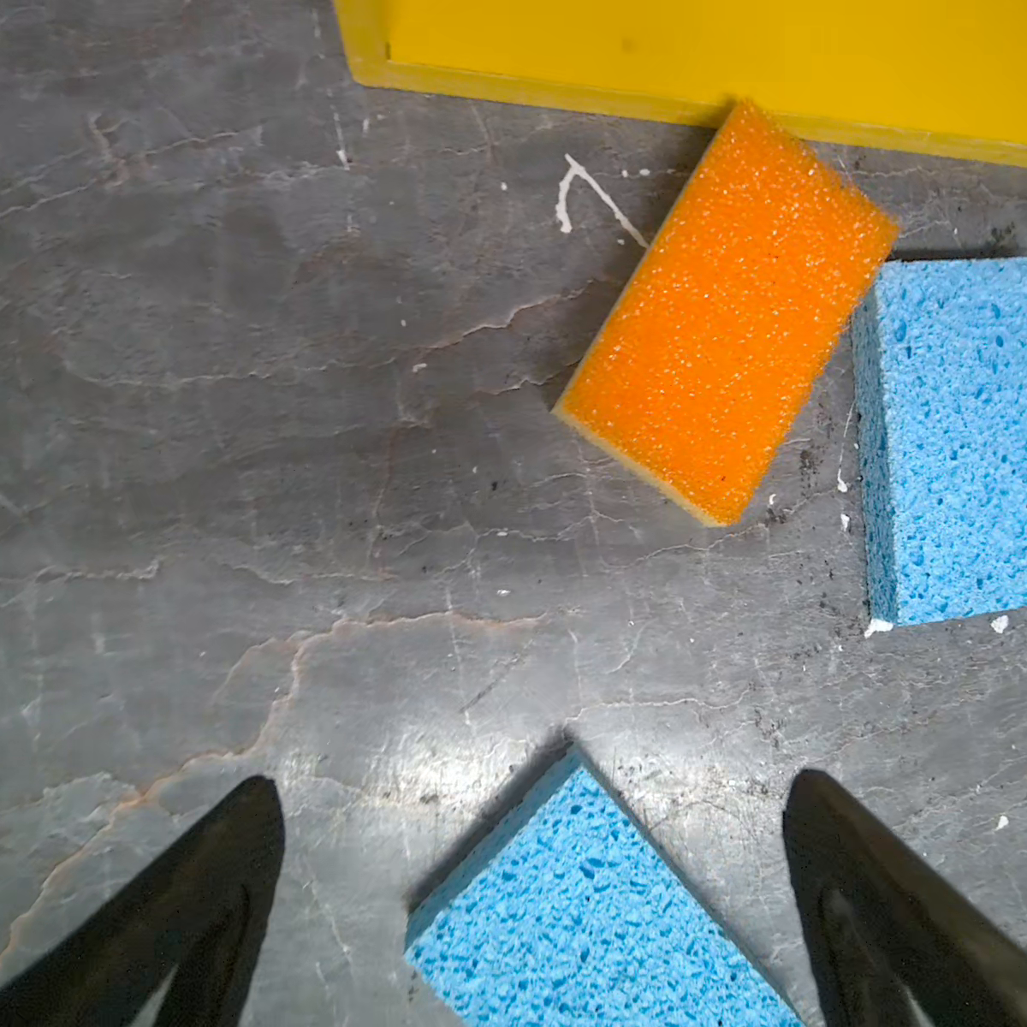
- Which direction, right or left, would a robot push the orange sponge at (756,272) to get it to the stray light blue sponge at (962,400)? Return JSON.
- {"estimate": "right"}
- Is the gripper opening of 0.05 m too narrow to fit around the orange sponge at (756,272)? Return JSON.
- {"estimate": true}
